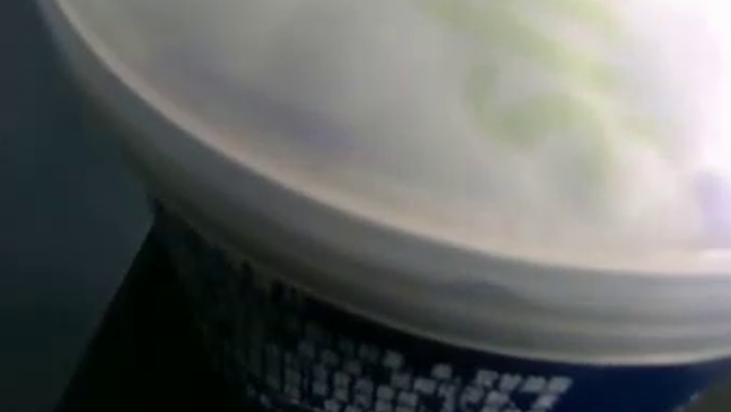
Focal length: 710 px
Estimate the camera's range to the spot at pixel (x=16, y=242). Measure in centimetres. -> The camera is 25.4 cm from the spot at pixel (x=16, y=242).
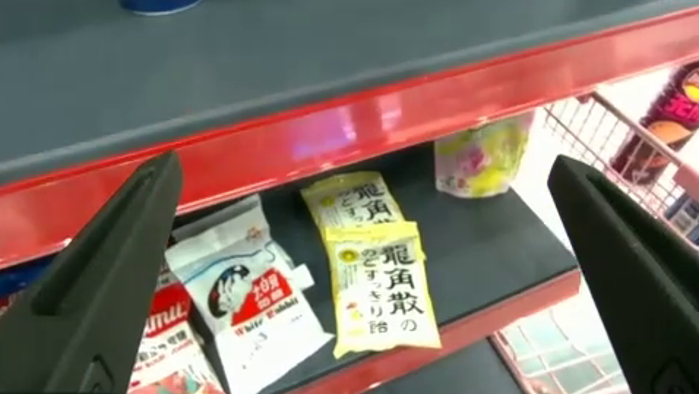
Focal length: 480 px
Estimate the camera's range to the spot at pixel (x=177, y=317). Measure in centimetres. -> The camera is 57.3 cm from the spot at pixel (x=177, y=317).
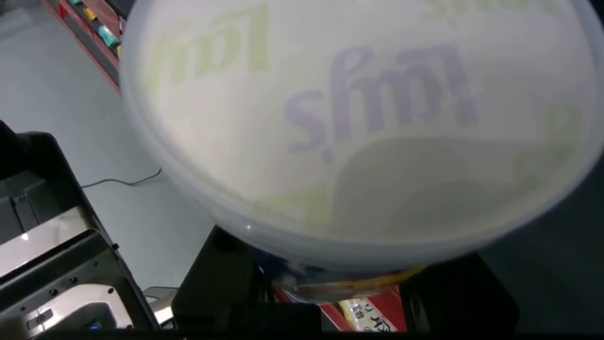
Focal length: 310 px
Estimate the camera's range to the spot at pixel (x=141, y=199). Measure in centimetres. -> The camera is 137.2 cm from the spot at pixel (x=141, y=199).
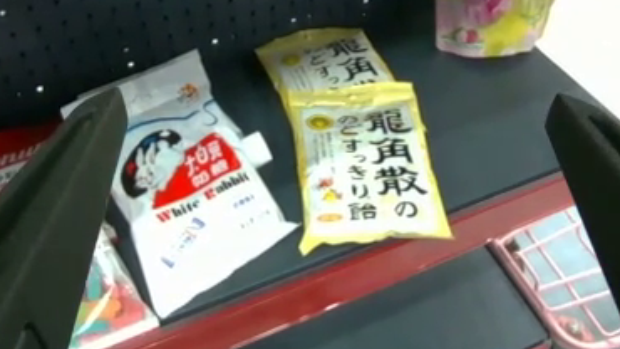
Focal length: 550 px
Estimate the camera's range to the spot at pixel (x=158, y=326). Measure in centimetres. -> The camera is 44.7 cm from the spot at pixel (x=158, y=326).
